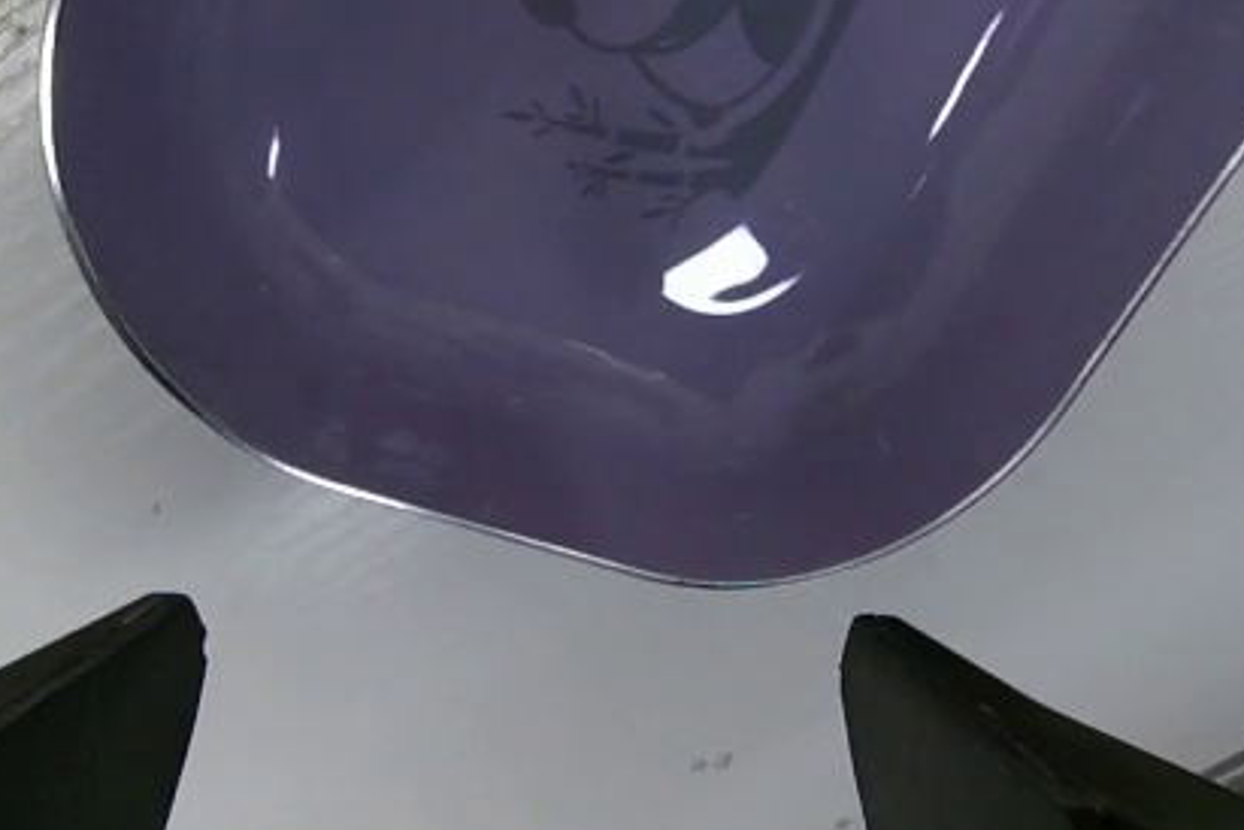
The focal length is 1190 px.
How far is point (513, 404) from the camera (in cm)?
18.8
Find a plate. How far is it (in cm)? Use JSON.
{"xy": [646, 168], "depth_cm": 18.1}
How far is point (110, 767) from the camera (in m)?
0.123
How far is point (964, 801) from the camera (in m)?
0.103
